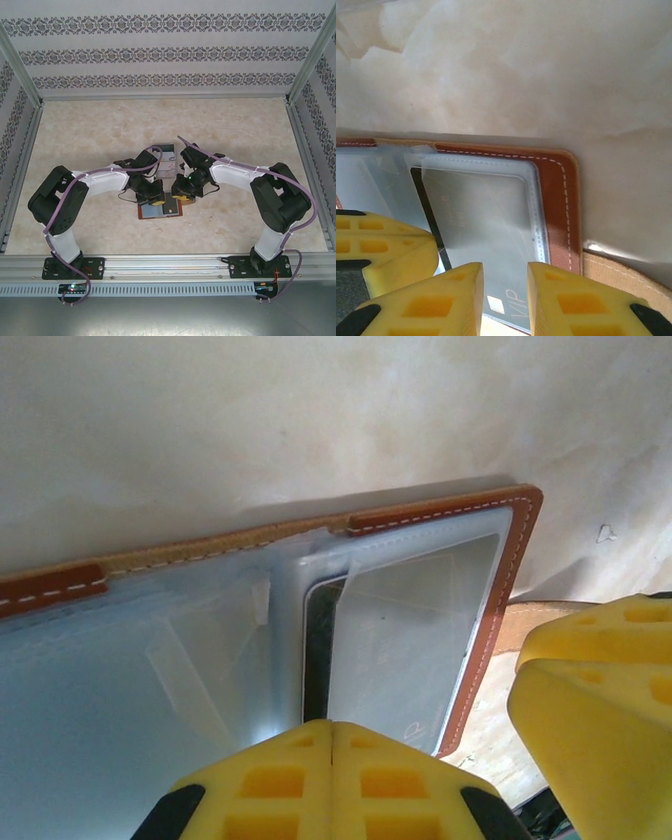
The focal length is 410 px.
Could you work out the distance between point 289,671 and the card holder at 442,514?
A: 48 mm
B: 22 mm
C: 103 mm
=> A
Could you estimate how far the card holder at 442,514 is from the camera?
A: 91 mm
B: 47 mm
=> A
Next, the distance between point 475,683 and point 92,635.
A: 120 mm
B: 64 mm
=> A
Can you see whether point 475,683 or point 289,671 is farther from the camera?
A: point 289,671
B: point 475,683
=> B
Is point 92,635 in front of point 564,399, as seen from the camera?
A: No
B: Yes
=> B
